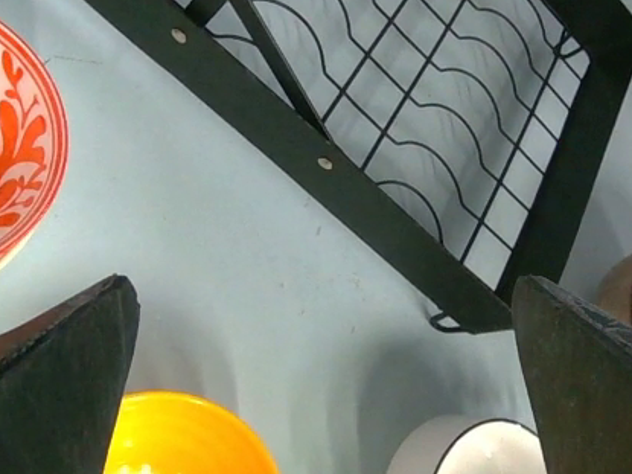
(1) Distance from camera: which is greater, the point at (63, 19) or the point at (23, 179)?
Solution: the point at (63, 19)
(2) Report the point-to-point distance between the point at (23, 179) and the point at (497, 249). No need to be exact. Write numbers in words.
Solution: thirty centimetres
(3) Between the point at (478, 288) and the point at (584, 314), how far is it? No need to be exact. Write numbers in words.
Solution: twenty-five centimetres
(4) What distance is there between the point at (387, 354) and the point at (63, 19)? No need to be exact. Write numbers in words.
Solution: twenty-seven centimetres
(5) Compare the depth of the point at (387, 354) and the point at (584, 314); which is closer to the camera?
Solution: the point at (584, 314)
